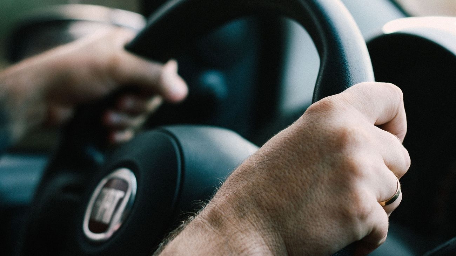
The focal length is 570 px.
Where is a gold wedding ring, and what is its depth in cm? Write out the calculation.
Pixel: (393, 196)
Edge pixels: (384, 206), (400, 183)
Span in the image = sqrt((400 - 384)**2 + (206 - 183)**2) = 28 px
Actual span ~ 1.6 cm
Distance from the camera = focal length * actual span / span in the image = 570 * 1.6 / 28 = 32.6 cm
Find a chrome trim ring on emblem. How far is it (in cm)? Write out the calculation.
Pixel: (109, 204)
Edge pixels: (91, 240), (128, 169)
Span in the image = sqrt((128 - 91)**2 + (240 - 169)**2) = 80 px
Actual span ~ 6.0 cm
Distance from the camera = focal length * actual span / span in the image = 570 * 6.0 / 80 = 42.8 cm
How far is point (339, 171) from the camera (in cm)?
30.9
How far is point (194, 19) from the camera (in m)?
0.442
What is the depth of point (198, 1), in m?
0.423
